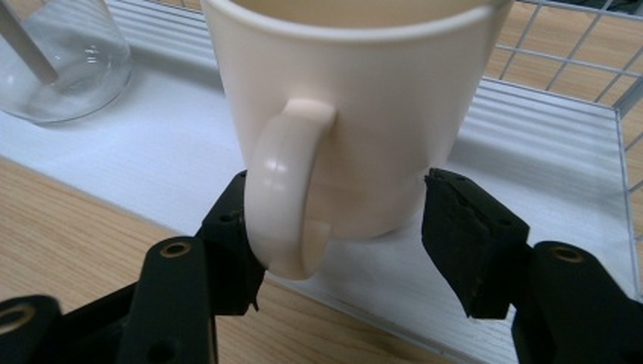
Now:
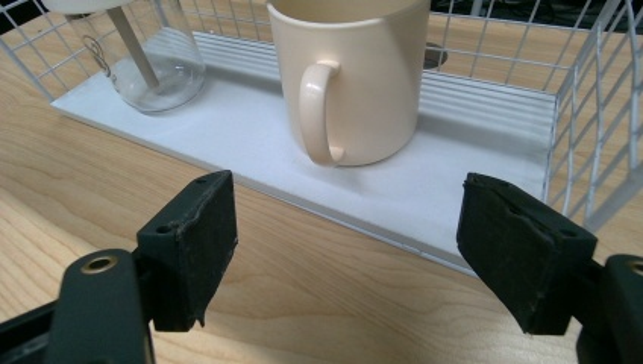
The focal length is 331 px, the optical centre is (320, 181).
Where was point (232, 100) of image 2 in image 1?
[174, 105]
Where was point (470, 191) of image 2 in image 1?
on the gripper
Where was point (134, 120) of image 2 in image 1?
[18, 134]
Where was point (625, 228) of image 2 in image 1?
out of view
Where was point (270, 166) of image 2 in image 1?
hidden
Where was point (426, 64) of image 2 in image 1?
hidden
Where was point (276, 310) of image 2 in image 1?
out of view
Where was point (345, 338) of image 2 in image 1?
out of view
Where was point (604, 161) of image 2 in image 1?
out of view
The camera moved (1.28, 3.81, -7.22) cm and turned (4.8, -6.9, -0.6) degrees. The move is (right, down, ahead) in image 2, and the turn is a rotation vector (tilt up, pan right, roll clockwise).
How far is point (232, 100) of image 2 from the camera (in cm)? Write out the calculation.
Match in image 1: (174, 105)
Lens distortion: small
Corrected for the turn = (174, 105) rotated by (-4.8, 6.9, 0.6) degrees = (222, 135)
Parallax in y = 135 - 100 = 35 px
Pixels from centre = 135 - 181 = -46 px
Depth = (focal length × move down - pixels from centre × move ahead) / parallax = (331 × 3.81 - (-46) × (-7.22)) / 35 = (1261.11 - 332.12) / 35 = 928.99 / 35 = 26.5 cm
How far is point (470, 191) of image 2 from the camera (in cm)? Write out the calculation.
Match in image 1: it moves with the camera, so can't triangulate
Estimated depth ≈ 9.1 cm
